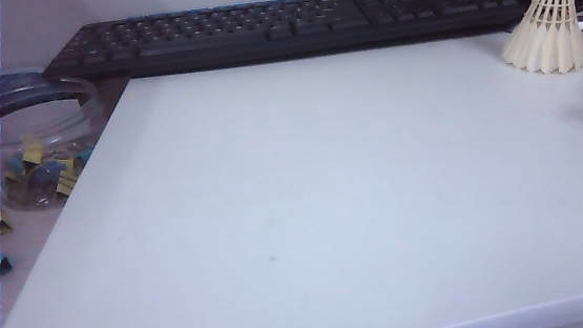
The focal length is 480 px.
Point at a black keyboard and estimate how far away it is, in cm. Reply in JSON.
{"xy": [285, 25], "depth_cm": 44.5}
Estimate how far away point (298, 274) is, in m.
0.227
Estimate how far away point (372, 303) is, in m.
0.212
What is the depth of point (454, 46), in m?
0.447
